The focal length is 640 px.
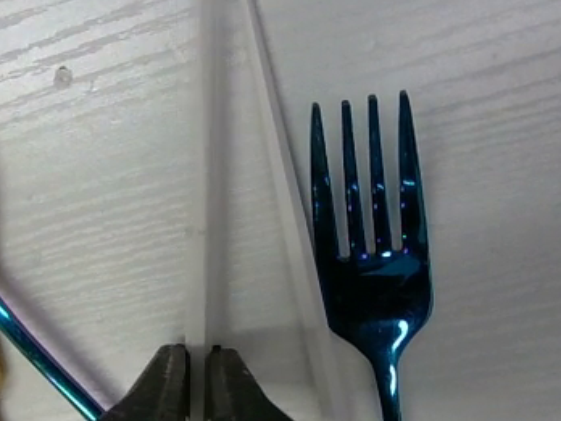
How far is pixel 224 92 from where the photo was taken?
13.6 centimetres

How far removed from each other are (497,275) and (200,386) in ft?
0.231

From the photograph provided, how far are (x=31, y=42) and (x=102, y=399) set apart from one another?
0.085 metres

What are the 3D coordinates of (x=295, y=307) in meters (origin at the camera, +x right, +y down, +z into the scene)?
(0.003, 0.022, 0.145)

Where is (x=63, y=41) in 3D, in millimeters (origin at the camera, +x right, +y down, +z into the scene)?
(-47, -36, 135)

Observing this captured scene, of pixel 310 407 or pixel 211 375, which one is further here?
pixel 310 407

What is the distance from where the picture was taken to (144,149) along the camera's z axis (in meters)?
0.139

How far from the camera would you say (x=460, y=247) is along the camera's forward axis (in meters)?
0.141

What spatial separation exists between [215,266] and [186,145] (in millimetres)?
28

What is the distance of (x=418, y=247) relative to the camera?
139 mm

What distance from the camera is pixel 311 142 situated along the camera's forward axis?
5.40 inches

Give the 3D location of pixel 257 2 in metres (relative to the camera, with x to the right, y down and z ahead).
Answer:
(-0.005, -0.042, 0.133)

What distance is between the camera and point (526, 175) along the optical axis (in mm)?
138

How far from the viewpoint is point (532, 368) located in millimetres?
146

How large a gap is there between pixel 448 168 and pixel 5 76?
9.7 cm

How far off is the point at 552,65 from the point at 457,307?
5.2cm

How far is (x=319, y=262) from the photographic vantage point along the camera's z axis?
0.463ft

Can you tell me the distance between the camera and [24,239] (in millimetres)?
144

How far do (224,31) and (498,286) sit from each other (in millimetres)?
79

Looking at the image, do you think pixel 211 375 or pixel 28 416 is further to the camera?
pixel 28 416
